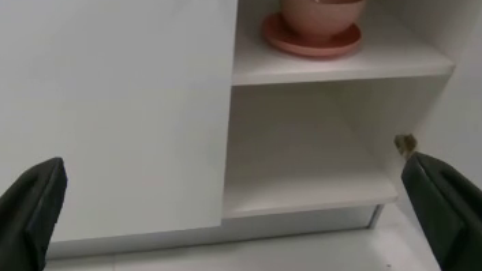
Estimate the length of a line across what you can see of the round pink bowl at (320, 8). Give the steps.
Physical size ≈ 13.0 cm
Endpoints: (281, 8), (363, 8)
Size in the image = 363 − 281 = 82 px
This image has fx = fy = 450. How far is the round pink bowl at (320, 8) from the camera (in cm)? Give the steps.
Depth = focal length × physical size ÷ size in the image = 450 × 13.0 ÷ 82 = 71.3 cm
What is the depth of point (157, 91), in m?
0.650
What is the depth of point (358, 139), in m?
1.021
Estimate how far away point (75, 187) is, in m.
0.721
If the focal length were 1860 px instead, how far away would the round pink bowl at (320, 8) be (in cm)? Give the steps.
Depth = focal length × physical size ÷ size in the image = 1860 × 13.0 ÷ 82 = 294.9 cm
